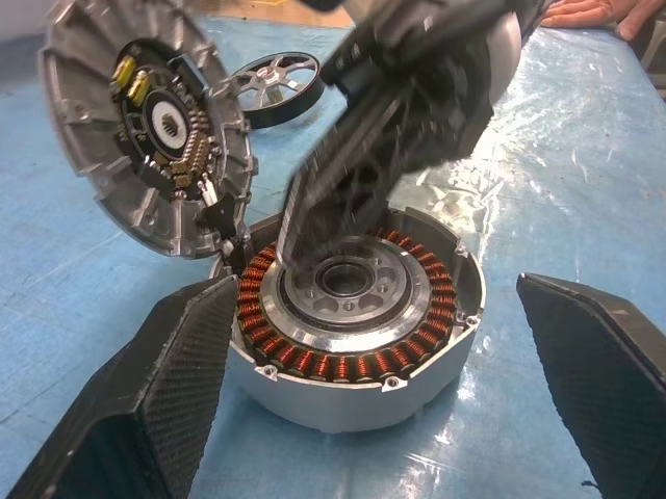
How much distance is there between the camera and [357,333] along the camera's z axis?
0.13 metres

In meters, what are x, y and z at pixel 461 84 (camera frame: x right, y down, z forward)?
(0.040, -0.052, 0.128)

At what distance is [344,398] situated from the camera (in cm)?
11.0

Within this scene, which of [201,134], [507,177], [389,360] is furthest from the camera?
[507,177]

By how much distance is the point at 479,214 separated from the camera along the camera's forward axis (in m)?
0.22

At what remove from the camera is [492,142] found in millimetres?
287

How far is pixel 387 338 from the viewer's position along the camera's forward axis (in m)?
0.12

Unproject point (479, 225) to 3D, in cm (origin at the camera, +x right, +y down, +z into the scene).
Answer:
(7.7, -1.4, 21.7)

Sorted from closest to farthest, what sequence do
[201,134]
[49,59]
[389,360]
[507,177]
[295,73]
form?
[49,59], [389,360], [201,134], [507,177], [295,73]

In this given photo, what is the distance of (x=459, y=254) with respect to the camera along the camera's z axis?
148mm

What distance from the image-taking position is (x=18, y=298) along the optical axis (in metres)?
0.18

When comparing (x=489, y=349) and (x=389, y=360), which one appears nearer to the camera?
(x=389, y=360)

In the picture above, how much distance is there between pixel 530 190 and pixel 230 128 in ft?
0.57

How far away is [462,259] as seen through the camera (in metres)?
0.15

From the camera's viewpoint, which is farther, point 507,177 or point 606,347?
point 507,177

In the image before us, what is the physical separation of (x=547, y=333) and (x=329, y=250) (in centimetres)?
7.9

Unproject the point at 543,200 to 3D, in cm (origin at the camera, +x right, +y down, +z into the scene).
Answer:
(12.0, -3.0, 23.4)

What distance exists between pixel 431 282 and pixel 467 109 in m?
0.06

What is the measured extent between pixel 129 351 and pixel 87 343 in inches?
4.53

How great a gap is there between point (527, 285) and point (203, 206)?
4.12 inches

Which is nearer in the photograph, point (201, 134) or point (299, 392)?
point (299, 392)

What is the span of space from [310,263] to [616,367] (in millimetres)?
96

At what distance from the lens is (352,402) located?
4.40 inches
